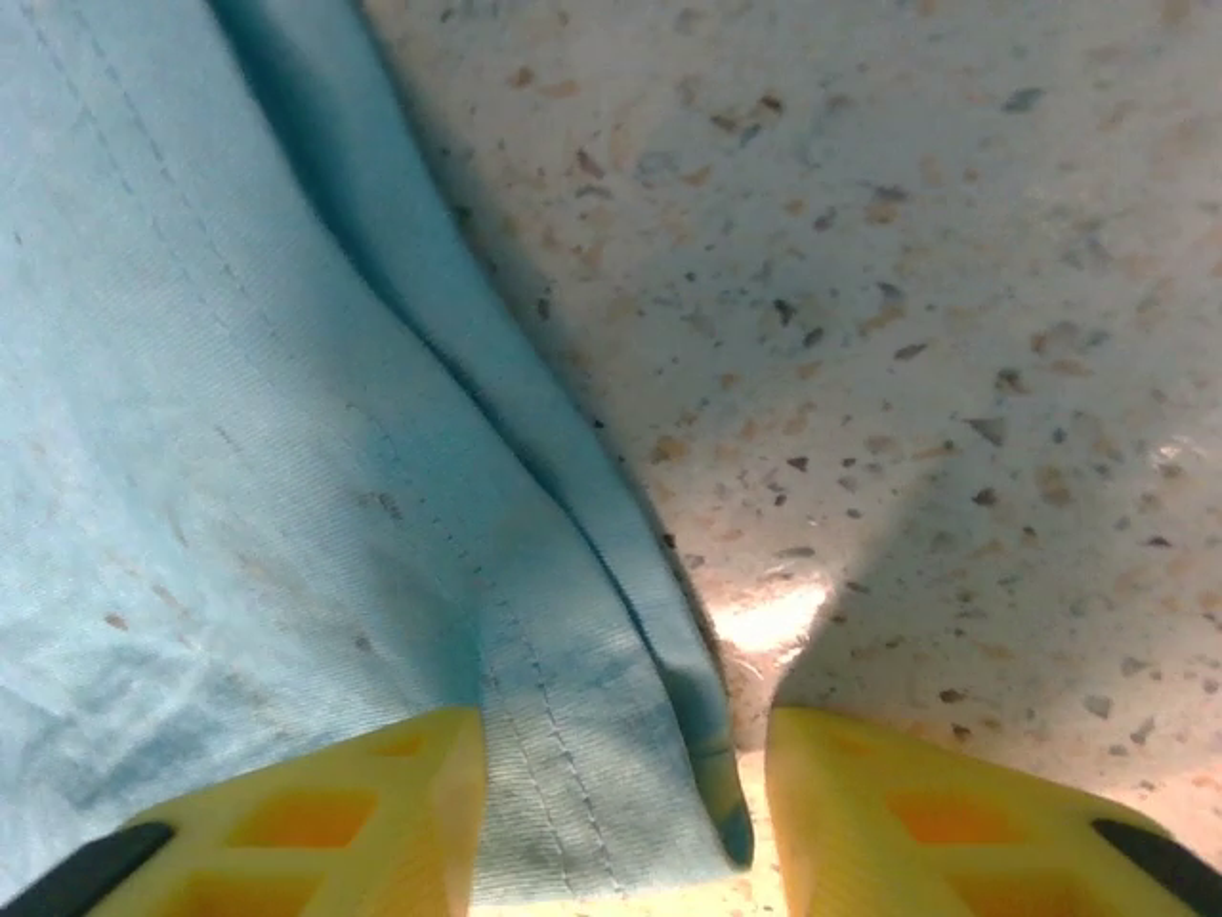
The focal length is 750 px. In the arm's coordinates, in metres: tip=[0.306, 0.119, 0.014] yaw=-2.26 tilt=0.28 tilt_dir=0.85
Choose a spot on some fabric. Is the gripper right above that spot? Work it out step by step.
Fabric: at (316, 514)
Where the gripper would land: (628, 734)
Error right in the image ≈ -0.042 m
Error up in the image ≈ 0.025 m
Image right, in the arm's axes = (cos(yaw), sin(yaw)) = (cos(-2.26), sin(-2.26)) = (-0.636, -0.772)
Image up, in the arm's axes = (-sin(yaw), cos(yaw)) = (0.772, -0.636)
Move = error right × image right + error up × image up = -0.042 × (-0.636, -0.772) + 0.025 × (0.772, -0.636) = (0.046, 0.017) m
Target = tip + move = (0.306, 0.119) + (0.046, 0.017) = (0.352, 0.136) m
Distance to move = √(0.046² + 0.017²) = 0.049 m
Lined up (within 0.02 m)? 0.049 ≥ 0.02, so no
